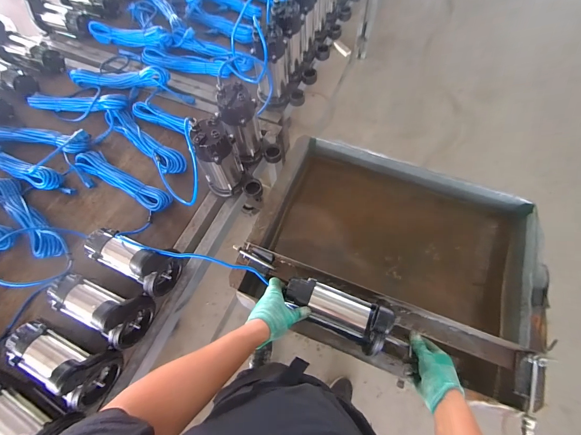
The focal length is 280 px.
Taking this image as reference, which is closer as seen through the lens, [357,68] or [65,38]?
[65,38]

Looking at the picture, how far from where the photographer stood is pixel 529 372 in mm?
603

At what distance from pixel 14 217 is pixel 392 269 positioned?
113.9cm

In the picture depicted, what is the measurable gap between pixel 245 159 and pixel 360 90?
1.568 m

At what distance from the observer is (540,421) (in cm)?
130.6

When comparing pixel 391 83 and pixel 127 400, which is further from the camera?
pixel 391 83

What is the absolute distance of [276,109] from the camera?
3.194ft

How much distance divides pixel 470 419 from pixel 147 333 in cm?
69.1

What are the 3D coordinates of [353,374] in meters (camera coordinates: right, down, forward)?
(0.308, 0.763, 1.359)

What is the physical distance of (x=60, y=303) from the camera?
64.4 centimetres

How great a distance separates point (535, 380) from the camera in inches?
23.43

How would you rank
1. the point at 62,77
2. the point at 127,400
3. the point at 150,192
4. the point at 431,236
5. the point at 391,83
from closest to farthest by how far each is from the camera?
the point at 127,400, the point at 150,192, the point at 431,236, the point at 62,77, the point at 391,83

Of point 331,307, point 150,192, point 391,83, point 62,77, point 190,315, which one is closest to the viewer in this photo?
point 331,307

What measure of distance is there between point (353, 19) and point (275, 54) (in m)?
1.604

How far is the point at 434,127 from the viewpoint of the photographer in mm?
1762

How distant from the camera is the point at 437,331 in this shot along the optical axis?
662 millimetres

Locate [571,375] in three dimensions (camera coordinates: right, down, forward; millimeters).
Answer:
(1447, 816, 1439)

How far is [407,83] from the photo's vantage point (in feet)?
6.802

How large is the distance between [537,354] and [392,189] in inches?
21.25

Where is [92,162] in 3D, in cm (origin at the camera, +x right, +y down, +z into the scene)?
(-61.1, -17.0, 86.5)

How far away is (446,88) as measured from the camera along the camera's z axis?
196.1 centimetres

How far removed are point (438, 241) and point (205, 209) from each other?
0.773 meters
